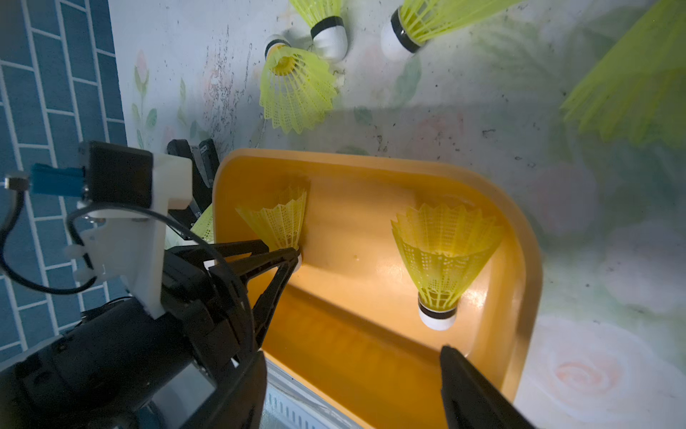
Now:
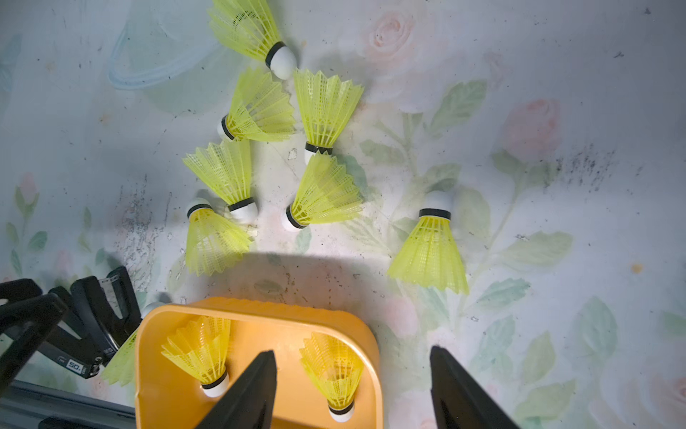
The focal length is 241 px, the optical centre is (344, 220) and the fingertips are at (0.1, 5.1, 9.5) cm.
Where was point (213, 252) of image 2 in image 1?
[291, 108]
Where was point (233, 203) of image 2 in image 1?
[317, 22]
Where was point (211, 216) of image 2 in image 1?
[288, 52]
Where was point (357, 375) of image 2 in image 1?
[479, 260]
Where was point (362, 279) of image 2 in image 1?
[498, 137]
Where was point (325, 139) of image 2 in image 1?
out of view
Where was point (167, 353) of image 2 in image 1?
[240, 208]
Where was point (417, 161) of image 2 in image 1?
out of view
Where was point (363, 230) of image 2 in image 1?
[516, 50]
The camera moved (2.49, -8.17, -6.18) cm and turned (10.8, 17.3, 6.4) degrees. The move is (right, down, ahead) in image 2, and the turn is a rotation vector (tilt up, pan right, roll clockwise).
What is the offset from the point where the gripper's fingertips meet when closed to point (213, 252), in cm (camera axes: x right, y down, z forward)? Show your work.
In image 1: (291, 108)
Lens distortion: small, but non-square pixels can throw off triangulation
Estimated depth ≈ 26.3 cm
Right of the camera ≈ -14.3 cm
Down from the camera ≈ 3.3 cm
Offset = (right, down, depth) − fingertips = (-14.3, 3.3, 26.3) − (0.1, 5.1, 9.5) = (-14.4, -1.8, 16.8) cm
Between the fingers? no
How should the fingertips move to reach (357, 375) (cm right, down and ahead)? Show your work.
In image 1: (479, 260)
Lens distortion: small, but non-square pixels can throw off triangulation
Estimated depth ≈ 22.5 cm
Right of the camera ≈ 1.2 cm
Down from the camera ≈ 13.5 cm
Offset = (right, down, depth) − fingertips = (1.2, 13.5, 22.5) − (0.1, 5.1, 9.5) = (1.1, 8.4, 13.0) cm
Between the fingers? no
